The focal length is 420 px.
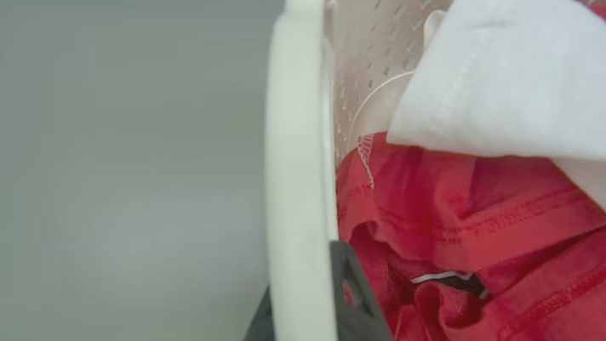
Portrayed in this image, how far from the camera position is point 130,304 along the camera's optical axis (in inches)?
10.66

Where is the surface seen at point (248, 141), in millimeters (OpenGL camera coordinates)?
(-36, 19, -288)

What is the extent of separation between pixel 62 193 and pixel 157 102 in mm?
87

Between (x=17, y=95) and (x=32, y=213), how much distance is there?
0.250ft

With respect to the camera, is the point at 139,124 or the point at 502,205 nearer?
the point at 502,205

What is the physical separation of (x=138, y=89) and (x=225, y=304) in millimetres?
154

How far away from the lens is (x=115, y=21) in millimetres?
287

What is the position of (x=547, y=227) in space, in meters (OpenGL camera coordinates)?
(0.092, -0.021, -0.151)

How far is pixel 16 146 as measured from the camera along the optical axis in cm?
27.5

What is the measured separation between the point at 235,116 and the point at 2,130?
0.489ft

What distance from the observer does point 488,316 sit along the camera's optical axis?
0.157m

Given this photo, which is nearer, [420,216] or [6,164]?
[420,216]

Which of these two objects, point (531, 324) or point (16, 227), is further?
point (16, 227)

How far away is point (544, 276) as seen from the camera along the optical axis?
0.503ft

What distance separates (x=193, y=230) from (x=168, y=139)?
0.204 ft

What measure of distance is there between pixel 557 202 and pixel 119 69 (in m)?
0.265

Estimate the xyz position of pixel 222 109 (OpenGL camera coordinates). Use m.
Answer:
(-0.053, 0.040, -0.289)

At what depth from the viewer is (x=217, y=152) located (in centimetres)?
28.7

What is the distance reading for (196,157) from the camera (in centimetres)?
28.6

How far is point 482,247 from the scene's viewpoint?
152 mm

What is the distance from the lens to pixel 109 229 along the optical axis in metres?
0.276
